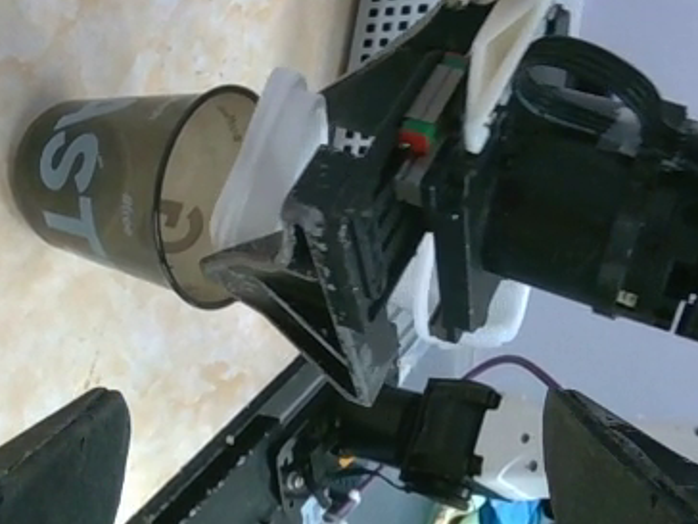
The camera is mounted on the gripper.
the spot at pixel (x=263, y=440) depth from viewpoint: 57.5 cm
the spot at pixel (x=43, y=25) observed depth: 35.1 cm
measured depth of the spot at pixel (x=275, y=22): 50.6 cm
